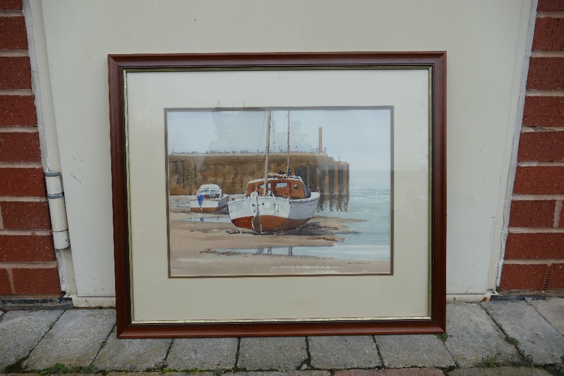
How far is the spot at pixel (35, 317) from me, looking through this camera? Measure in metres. about 0.785 metres
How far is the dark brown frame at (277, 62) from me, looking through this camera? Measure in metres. about 0.713 metres
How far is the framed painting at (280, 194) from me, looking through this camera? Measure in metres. about 0.741 metres
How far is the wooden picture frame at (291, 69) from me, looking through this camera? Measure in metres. about 0.718 metres
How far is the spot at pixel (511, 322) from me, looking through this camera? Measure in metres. about 0.756 metres
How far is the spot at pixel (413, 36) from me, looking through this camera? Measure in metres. about 0.730 metres
